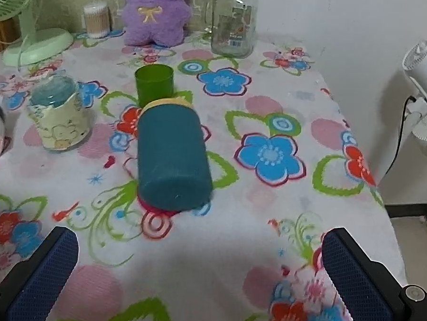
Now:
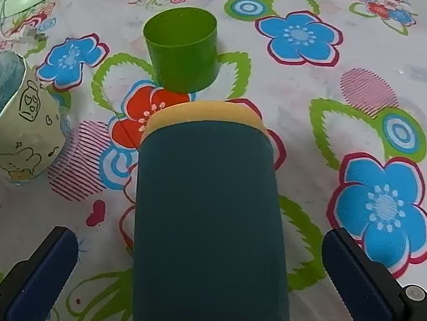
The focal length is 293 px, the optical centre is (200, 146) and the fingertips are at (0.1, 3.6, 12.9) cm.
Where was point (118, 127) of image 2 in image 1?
[119, 125]
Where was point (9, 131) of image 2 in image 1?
[66, 112]
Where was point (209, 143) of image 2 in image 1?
[172, 110]
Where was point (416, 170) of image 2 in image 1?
[292, 139]
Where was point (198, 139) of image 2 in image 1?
[168, 109]
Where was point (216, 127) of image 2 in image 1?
[175, 105]
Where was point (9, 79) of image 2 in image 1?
[69, 87]
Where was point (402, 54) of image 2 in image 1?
[293, 86]
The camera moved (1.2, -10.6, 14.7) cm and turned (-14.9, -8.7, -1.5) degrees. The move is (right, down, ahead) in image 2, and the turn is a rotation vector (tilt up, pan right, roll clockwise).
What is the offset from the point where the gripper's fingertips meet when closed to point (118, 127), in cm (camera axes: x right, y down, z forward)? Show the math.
In image 1: (119, 125)
Lens distortion: small
With the camera's turn undone = (119, 125) rotated by (14.9, 8.7, 1.5) degrees = (164, 45)
Parallax in y = 45 - 127 = -82 px
Pixels from centre = 45 - 146 = -101 px
Depth = (focal length × move down - pixels from centre × move ahead) / parallax = (293 × (-10.6) - (-101) × 14.7) / (-82) = (-3105.8 - (-1484.7)) / (-82) = -1621.1 / (-82) = 19.8 cm
Right of the camera = (x - centre x) × depth / focal length = (118 - 200) × 19.8 / 293 = -5.5 cm
Down from the camera = (y - centre y) × depth / focal length = (127 - 146) × 19.8 / 293 = -1.3 cm
Offset = (right, down, depth) - fingertips = (-5.5, -1.3, 19.8) - (0.1, 3.6, 12.9) = (-5.6, -4.9, 6.9) cm
Between the fingers? no
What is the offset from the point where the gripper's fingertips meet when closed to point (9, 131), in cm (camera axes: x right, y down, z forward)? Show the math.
In image 1: (66, 112)
Lens distortion: too large to triangulate
Depth by eye ≈ 13.8 cm
Right of the camera ≈ -10.7 cm
Down from the camera ≈ -0.8 cm
Offset = (right, down, depth) - fingertips = (-10.7, -0.8, 13.8) - (0.1, 3.6, 12.9) = (-10.8, -4.4, 0.9) cm
Between the fingers? no
